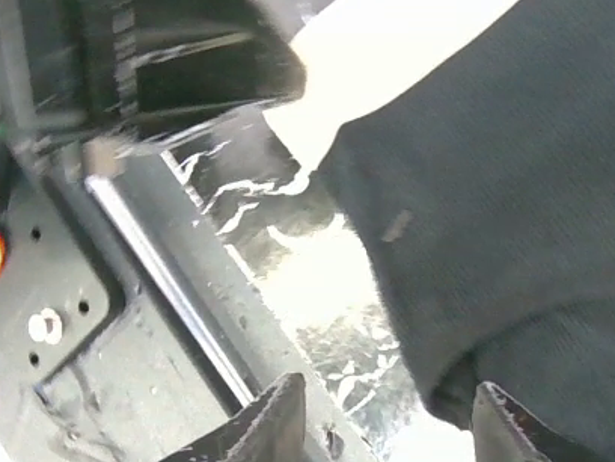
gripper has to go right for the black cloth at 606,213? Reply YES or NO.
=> YES
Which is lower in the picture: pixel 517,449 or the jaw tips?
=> pixel 517,449
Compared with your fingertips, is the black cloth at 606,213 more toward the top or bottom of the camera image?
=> top
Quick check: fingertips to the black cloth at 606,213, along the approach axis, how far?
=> around 66 millimeters
